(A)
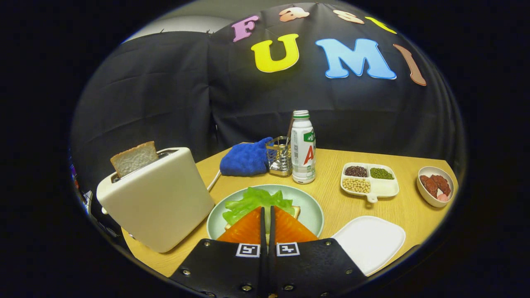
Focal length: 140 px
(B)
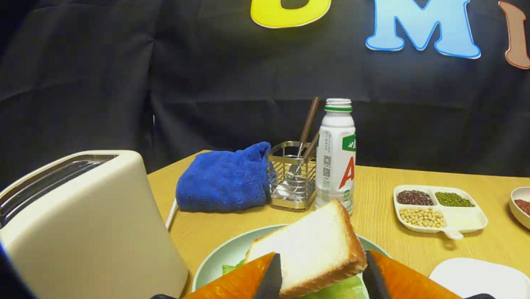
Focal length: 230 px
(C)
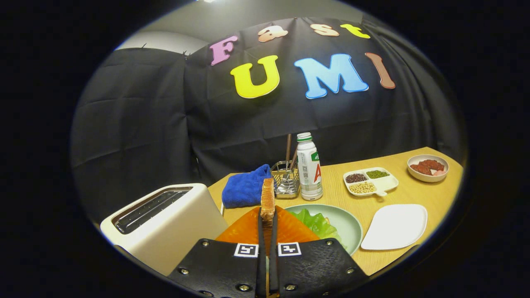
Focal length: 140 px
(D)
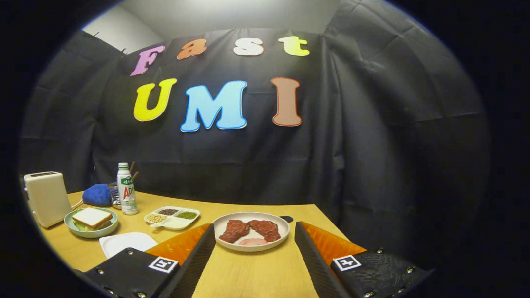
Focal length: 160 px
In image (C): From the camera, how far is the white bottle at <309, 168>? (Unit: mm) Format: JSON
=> {"estimate_mm": 330}
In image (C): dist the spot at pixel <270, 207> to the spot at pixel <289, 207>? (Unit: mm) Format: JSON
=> {"estimate_mm": 192}
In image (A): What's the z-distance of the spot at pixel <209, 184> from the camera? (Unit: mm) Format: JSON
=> {"estimate_mm": 397}
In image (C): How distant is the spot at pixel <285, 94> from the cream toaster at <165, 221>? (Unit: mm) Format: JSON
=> {"estimate_mm": 755}
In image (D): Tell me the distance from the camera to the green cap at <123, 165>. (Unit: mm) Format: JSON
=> {"estimate_mm": 379}
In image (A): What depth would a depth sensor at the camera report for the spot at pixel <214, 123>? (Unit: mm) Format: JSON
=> {"estimate_mm": 1038}
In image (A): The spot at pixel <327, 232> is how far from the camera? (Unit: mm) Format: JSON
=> {"estimate_mm": 178}
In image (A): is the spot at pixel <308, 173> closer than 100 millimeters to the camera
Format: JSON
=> {"estimate": false}
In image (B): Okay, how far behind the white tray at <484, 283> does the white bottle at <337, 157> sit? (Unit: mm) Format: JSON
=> {"estimate_mm": 190}
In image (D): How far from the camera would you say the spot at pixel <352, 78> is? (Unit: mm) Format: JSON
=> {"estimate_mm": 749}
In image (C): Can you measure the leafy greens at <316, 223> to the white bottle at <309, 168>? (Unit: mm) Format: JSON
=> {"estimate_mm": 158}
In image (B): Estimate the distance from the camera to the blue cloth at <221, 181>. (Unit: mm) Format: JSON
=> {"estimate_mm": 409}
